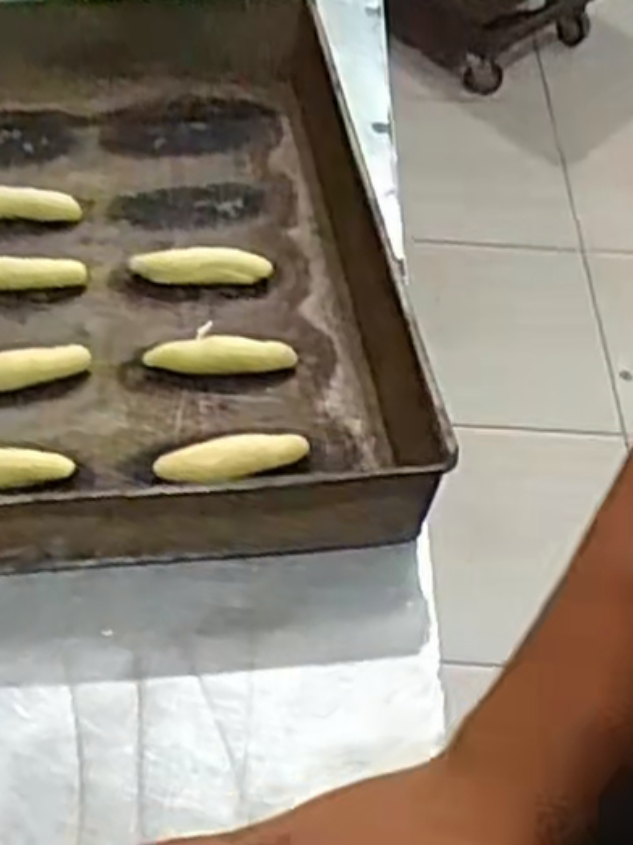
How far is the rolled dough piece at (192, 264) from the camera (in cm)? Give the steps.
Edge pixels: (127, 266), (273, 266)
Physical size ≈ 7.8 cm
Apparent size = 273 - 127 = 146 px
Focal length ≈ 1090 px
Depth = focal length × physical size / apparent size = 1090 × 7.8 / 146 = 58.2 cm
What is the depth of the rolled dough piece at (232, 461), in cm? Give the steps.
Edge pixels: (154, 474), (308, 441)
Physical size ≈ 7.5 cm
Apparent size = √((308 - 154)² + (474 - 441)²) = 157 px
Depth = focal length × physical size / apparent size = 1090 × 7.5 / 157 = 52.1 cm
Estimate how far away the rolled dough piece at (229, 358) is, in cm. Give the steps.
Edge pixels: (141, 356), (298, 356)
Physical size ≈ 7.9 cm
Apparent size = 298 - 141 = 157 px
Depth = focal length × physical size / apparent size = 1090 × 7.9 / 157 = 54.8 cm
